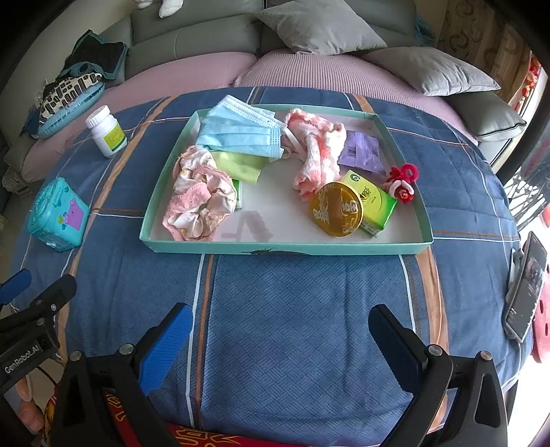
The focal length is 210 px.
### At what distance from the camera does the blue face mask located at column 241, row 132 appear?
191 millimeters

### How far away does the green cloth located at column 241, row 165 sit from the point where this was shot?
202 millimeters

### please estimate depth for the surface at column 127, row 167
260 millimeters

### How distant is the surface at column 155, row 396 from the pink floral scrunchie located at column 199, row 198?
185 millimeters

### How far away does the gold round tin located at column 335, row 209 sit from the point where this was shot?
183 millimeters

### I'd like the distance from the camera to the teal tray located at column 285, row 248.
177 millimeters

